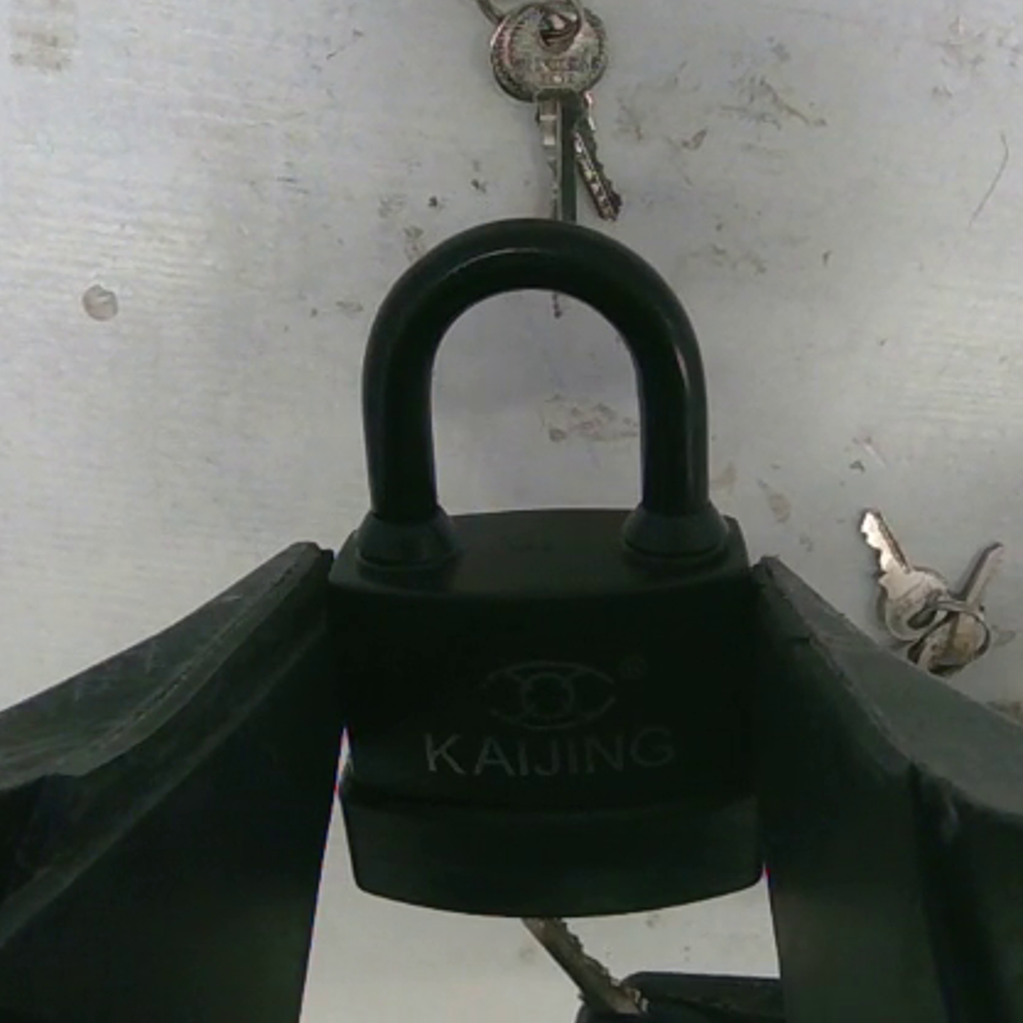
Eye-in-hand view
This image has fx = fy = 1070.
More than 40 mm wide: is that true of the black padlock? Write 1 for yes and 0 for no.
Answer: 1
